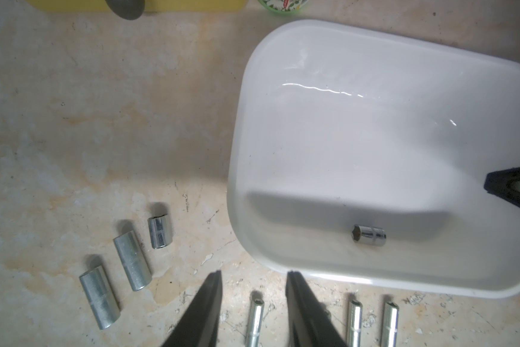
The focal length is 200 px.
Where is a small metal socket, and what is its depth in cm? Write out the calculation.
Pixel: (96, 286)
Edge pixels: (89, 270), (111, 324)
Apparent size = √((111 - 89)² + (324 - 270)²) = 58 px
True size ≈ 4.8 cm
Distance = focal length · true size / apparent size = 200 · 4.8 / 58 = 16.6 cm
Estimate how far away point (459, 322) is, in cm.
21.3
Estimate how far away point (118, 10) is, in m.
0.157
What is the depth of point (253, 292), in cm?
19.7
